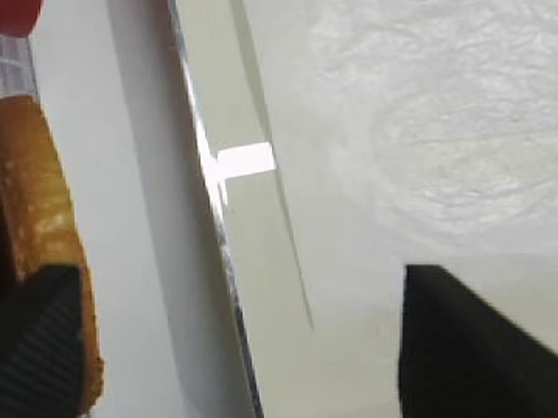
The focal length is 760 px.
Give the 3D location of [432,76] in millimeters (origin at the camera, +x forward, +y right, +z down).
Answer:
(327, 66, -57)

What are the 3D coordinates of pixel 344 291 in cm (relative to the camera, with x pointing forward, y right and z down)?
(30.4, 2.5, 3.2)

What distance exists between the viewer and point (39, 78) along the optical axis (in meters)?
0.29

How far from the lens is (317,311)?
0.984 feet

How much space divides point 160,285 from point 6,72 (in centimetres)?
10.1

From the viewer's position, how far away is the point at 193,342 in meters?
0.29

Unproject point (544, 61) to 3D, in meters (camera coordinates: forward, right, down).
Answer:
(0.342, 0.118, -0.066)

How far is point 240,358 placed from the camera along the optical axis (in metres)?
0.29

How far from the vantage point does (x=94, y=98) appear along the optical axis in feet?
0.96

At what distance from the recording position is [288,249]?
30.1 centimetres

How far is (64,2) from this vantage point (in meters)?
0.30

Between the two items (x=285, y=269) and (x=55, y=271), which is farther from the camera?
(x=285, y=269)

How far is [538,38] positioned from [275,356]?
18.3cm

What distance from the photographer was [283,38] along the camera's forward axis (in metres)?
0.31

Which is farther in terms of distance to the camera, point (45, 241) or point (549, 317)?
point (549, 317)

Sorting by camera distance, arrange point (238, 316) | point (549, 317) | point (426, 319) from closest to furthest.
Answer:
1. point (426, 319)
2. point (238, 316)
3. point (549, 317)

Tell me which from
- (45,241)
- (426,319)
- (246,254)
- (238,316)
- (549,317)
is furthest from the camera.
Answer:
(549,317)

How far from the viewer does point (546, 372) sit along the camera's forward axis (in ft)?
0.29

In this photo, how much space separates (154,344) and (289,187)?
0.261ft

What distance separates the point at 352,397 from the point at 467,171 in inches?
4.10

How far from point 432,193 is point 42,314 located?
0.791ft

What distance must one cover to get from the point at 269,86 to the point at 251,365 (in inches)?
4.38

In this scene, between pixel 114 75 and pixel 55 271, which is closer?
pixel 55 271
